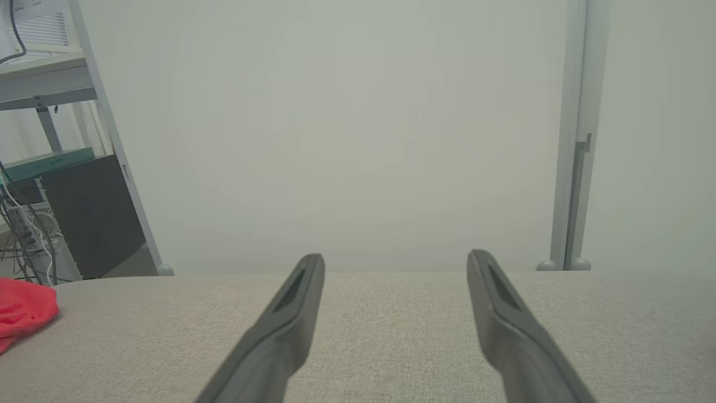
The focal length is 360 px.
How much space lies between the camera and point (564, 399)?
0.056m

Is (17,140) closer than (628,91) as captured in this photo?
No

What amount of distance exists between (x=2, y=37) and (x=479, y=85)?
47.77 inches

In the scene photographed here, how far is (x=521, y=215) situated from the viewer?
711 mm

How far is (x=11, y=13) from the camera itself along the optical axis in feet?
3.436

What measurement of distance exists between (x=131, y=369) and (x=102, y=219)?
5.315 ft

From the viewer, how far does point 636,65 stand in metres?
0.589

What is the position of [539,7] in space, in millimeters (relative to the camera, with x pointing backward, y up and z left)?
(-606, 332, -309)

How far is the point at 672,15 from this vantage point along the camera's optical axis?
555mm

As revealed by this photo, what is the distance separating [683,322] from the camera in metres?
0.306

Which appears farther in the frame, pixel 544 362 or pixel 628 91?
pixel 628 91

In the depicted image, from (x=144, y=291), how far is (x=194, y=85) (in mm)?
462

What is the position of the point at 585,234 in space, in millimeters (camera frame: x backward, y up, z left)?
(-689, -66, -467)

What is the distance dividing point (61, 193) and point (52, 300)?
4.095ft

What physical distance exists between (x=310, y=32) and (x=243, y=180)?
13.64 inches

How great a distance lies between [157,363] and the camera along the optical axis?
1.145 feet

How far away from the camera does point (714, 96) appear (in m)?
0.568

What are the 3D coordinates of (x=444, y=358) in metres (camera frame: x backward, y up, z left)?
(-0.300, -0.140, -0.076)

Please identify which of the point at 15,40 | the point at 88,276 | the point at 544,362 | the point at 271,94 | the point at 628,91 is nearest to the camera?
the point at 544,362

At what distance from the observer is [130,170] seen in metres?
0.902

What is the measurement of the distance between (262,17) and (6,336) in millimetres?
632

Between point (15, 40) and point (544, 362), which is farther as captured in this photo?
point (15, 40)

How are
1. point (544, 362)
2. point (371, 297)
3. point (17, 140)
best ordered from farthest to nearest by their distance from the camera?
1. point (17, 140)
2. point (371, 297)
3. point (544, 362)
